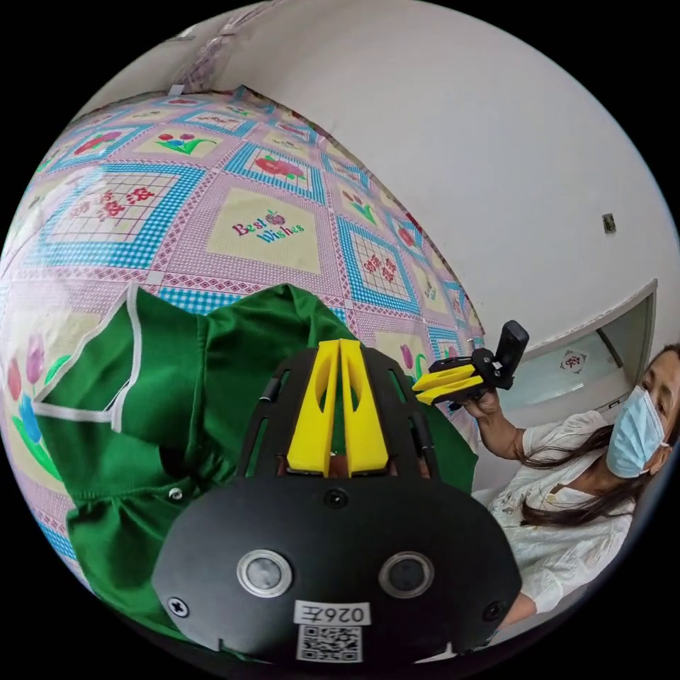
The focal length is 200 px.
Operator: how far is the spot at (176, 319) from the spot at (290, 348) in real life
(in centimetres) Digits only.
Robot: 12.4
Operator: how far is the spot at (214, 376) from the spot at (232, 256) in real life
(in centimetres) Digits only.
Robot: 16.4
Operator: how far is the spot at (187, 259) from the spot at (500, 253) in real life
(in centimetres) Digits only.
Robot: 112.2
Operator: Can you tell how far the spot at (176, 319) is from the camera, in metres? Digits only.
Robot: 0.138
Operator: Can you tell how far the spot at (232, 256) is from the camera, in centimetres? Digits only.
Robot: 22.6
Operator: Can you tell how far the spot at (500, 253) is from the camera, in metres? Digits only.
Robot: 0.707
